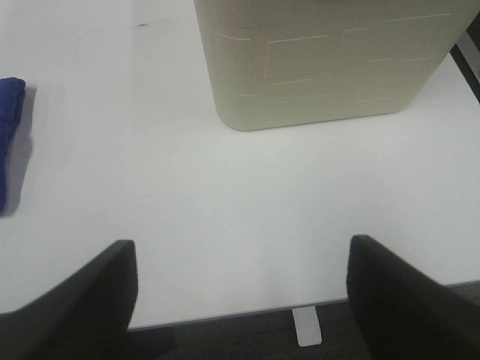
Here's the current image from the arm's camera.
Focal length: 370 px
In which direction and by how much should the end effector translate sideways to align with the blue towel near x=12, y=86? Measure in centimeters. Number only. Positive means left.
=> 22.7
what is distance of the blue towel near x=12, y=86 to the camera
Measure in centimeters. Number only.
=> 38.7
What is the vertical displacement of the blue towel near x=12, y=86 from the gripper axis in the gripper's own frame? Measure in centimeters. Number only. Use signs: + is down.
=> -1.1
